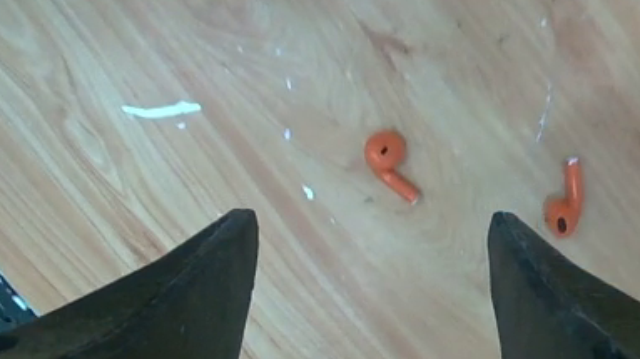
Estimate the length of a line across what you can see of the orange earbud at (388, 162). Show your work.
True size ≈ 2.6 cm
Edge pixels: (380, 133), (398, 194)
Size in pixels = sqrt((398 - 380)^2 + (194 - 133)^2) = 64 px
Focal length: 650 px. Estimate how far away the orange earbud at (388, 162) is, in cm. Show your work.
Depth = focal length * true size / size in pixels = 650 * 2.6 / 64 = 26.4 cm
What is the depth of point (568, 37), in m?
0.260
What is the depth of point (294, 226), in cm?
28.0
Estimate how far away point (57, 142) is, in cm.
28.2
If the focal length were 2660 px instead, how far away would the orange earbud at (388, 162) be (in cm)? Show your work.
Depth = focal length * true size / size in pixels = 2660 * 2.6 / 64 = 108.1 cm
